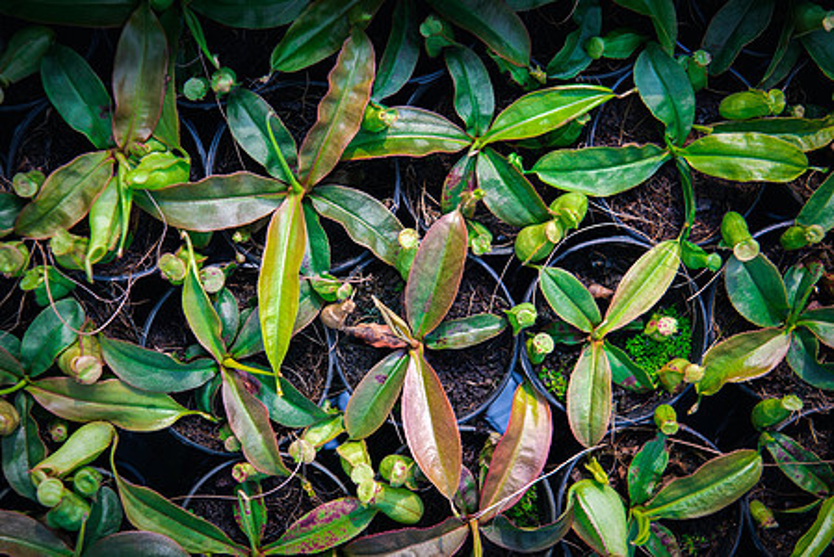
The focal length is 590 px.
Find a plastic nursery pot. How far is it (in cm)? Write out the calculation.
Pixel: (606, 279)
Opposite edges: (580, 242), (652, 413)
Size in pixels = √((652 − 580)² + (413 − 242)²) = 186 px
Actual size ≈ 11.8 cm
Depth = focal length × actual size / size in pixels = 590 × 11.8 / 186 = 37.4 cm
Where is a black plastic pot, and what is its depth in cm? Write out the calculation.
Pixel: (621, 264)
Opposite edges: (571, 238), (684, 390)
Size in pixels = √((684 − 571)² + (390 − 238)²) = 189 px
Actual size ≈ 12.1 cm
Depth = focal length × actual size / size in pixels = 590 × 12.1 / 189 = 37.8 cm
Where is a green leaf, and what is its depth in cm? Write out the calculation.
Pixel: (281, 279)
Opposite edges: (275, 372), (290, 195)
Size in pixels = √((290 − 275)² + (372 − 195)²) = 178 px
Actual size ≈ 9.5 cm
Depth = focal length × actual size / size in pixels = 590 × 9.5 / 178 = 31.5 cm
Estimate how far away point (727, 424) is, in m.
0.410
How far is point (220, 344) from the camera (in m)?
0.333
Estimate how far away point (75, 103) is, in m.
0.324
